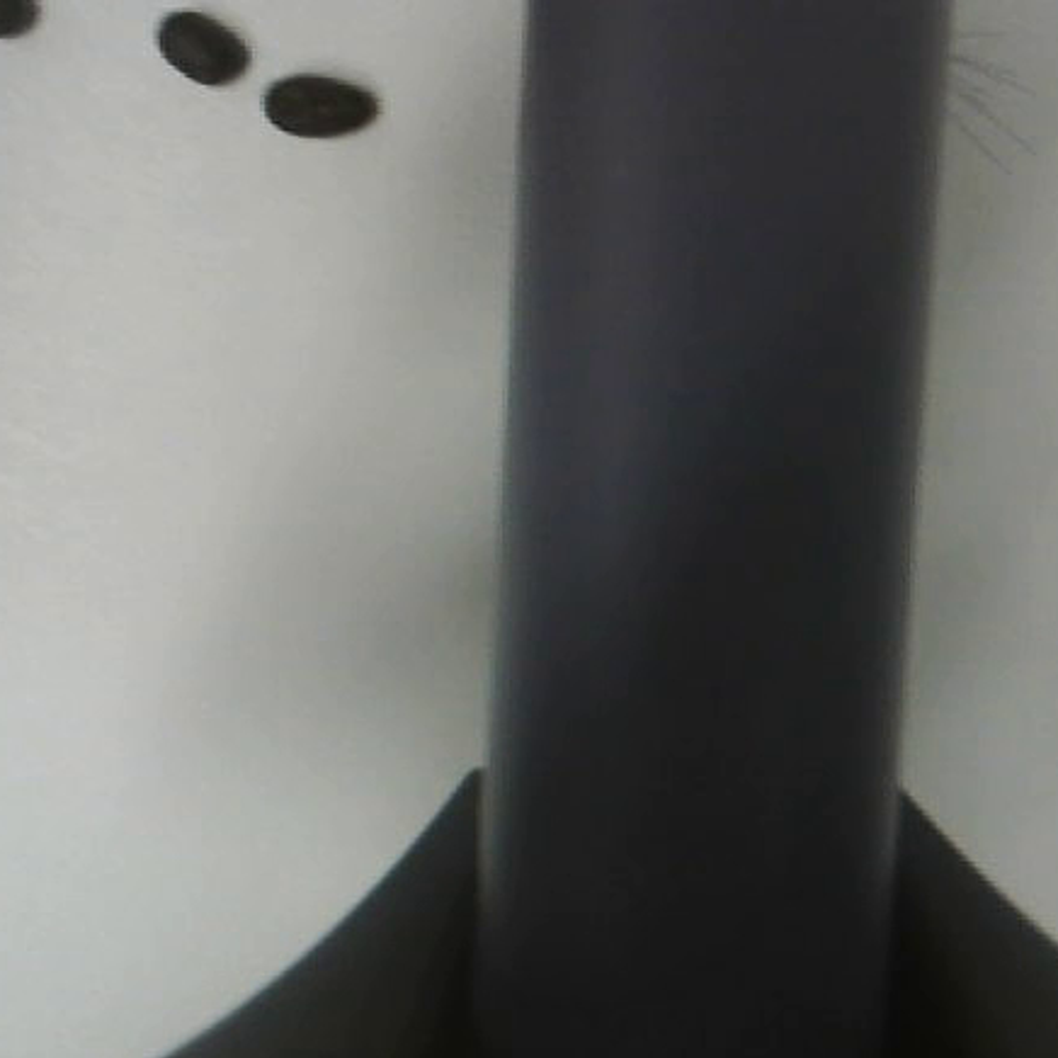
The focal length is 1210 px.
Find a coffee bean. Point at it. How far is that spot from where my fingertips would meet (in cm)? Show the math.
Where the fingertips would meet: pixel (670, 855), depth ~ 12.0 cm
Coffee bean: pixel (309, 107), depth ~ 15.0 cm
Forward = object depth - fingertip depth = 15.0 - 12.0 = 3.0 cm
Right of the fingertips ~ -4.4 cm
Down from the fingertips ~ -8.4 cm
Total distance = sqrt(forward**2 + right**2 + down**2) = sqrt(3.0**2 + (-4.4)**2 + (-8.4)**2) = 9.9 cm
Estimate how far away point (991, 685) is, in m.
0.191
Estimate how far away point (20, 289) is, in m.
0.152
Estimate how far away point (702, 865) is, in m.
0.084
